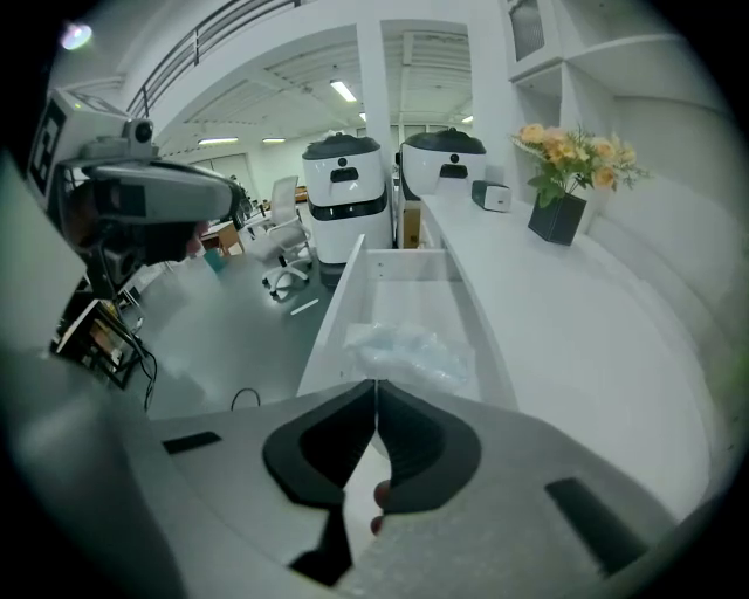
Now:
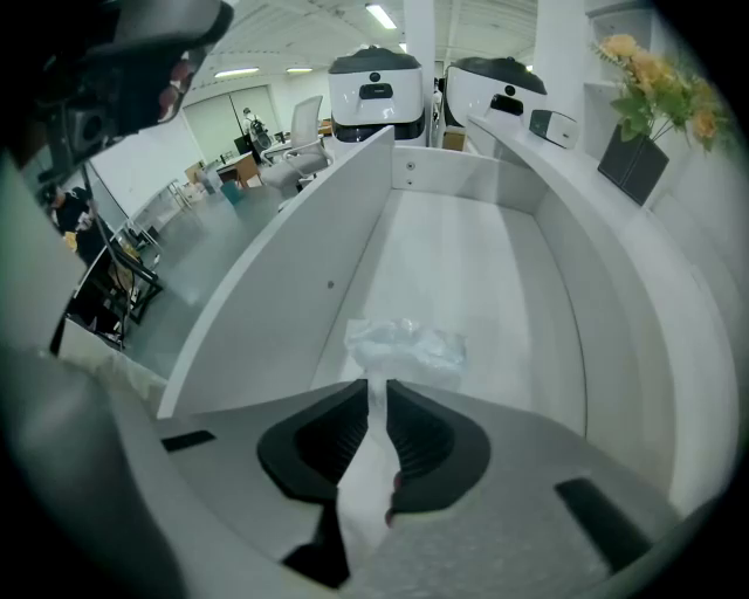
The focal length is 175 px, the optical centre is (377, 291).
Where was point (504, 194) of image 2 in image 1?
[453, 271]
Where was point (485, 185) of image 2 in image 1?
[437, 268]
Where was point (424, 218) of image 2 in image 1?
[395, 305]
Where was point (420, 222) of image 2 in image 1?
[393, 310]
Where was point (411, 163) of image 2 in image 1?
[380, 262]
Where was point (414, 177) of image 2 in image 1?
[384, 271]
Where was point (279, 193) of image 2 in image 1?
[262, 265]
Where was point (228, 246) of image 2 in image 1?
[213, 315]
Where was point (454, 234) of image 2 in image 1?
[418, 316]
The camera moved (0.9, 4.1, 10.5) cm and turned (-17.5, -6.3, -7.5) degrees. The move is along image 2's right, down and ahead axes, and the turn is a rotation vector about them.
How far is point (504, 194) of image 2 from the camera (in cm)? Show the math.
Match in image 1: (453, 271)
Lens distortion: too large to triangulate
Depth ≈ 25.9 cm
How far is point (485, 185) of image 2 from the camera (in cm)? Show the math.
Match in image 1: (437, 268)
Lens distortion: too large to triangulate
Depth ≈ 26.0 cm
